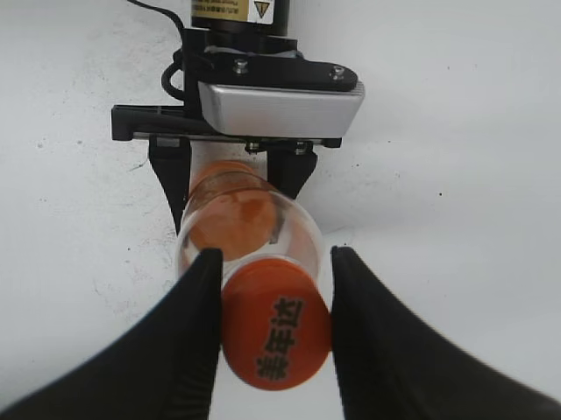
which farther the point at column 465, row 175 or the point at column 166, row 97: the point at column 465, row 175
which farther the point at column 464, row 388 or the point at column 251, row 49: the point at column 251, row 49
which farther the point at column 264, row 148 or the point at column 503, row 63: the point at column 503, row 63
dist the point at column 264, row 148 to the point at column 375, row 143: 5.0 inches
the point at column 375, row 143 camera distance: 14.1 inches
the point at column 503, row 63 distance from the point at column 251, row 49: 9.8 inches
the point at column 465, row 175 to the point at column 166, row 97 straight line: 10.2 inches
